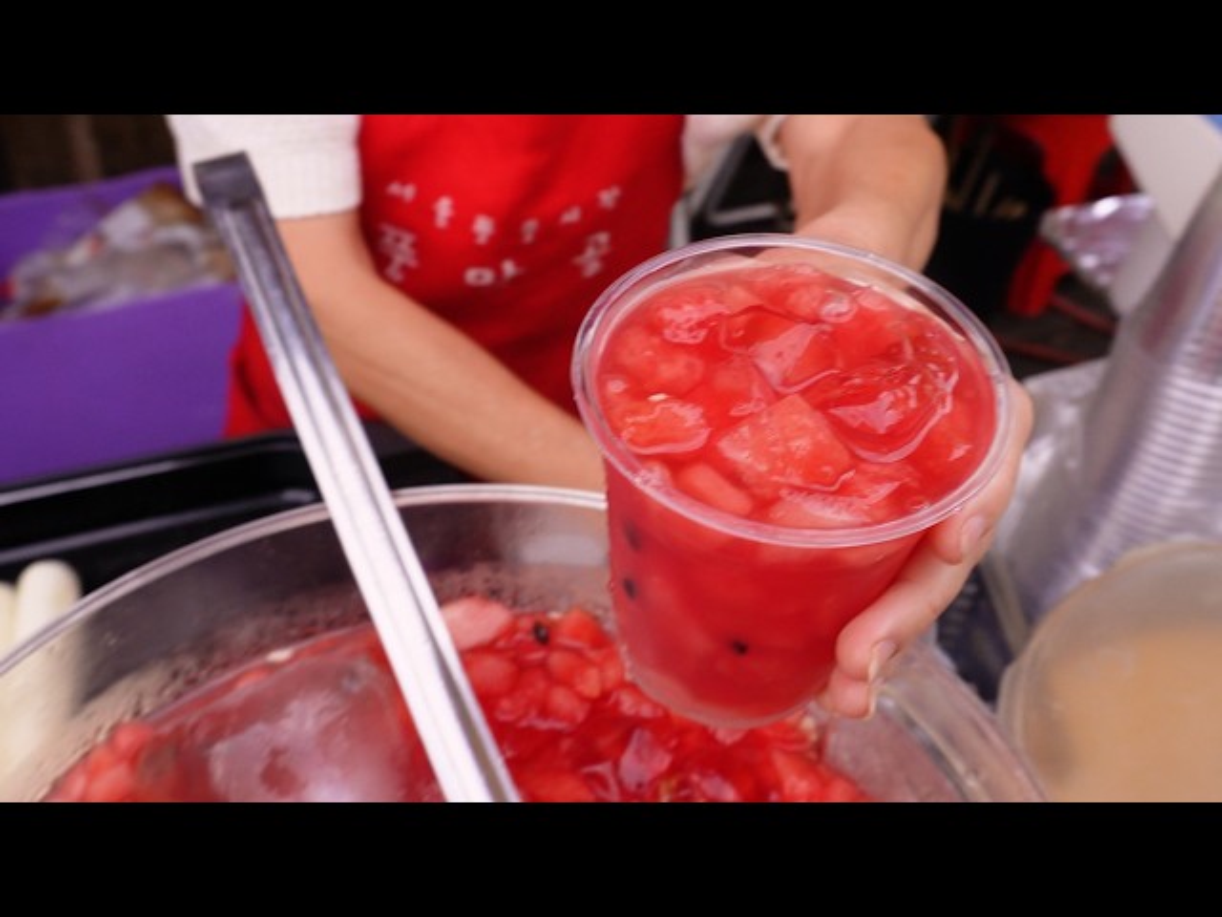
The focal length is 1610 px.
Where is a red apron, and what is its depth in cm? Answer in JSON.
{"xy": [499, 230], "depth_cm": 100.2}
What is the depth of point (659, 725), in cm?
69.1
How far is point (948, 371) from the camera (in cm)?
58.2
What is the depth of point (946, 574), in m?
0.604
